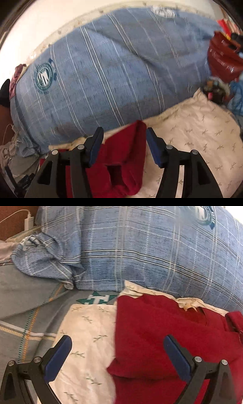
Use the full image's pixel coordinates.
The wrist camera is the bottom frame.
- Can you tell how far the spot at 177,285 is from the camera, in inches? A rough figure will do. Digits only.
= 11
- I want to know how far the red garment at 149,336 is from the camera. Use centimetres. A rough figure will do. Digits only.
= 17
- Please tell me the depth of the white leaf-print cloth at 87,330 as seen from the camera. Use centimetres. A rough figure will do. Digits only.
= 19
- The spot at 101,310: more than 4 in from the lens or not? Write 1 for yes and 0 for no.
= 1
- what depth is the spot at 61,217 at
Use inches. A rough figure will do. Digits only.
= 8
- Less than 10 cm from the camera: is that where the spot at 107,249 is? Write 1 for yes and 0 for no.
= 0
